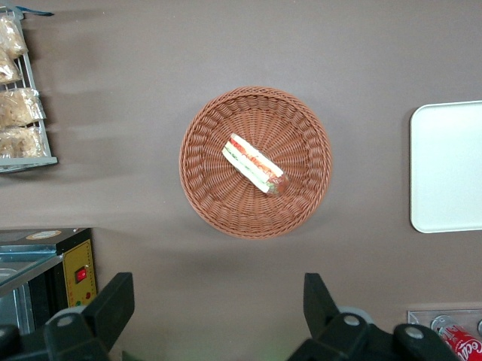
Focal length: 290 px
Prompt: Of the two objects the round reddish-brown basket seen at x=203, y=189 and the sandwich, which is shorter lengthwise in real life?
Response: sandwich

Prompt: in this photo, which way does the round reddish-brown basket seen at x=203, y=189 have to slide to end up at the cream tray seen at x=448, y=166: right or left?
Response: right

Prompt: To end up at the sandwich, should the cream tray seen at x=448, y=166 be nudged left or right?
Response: left

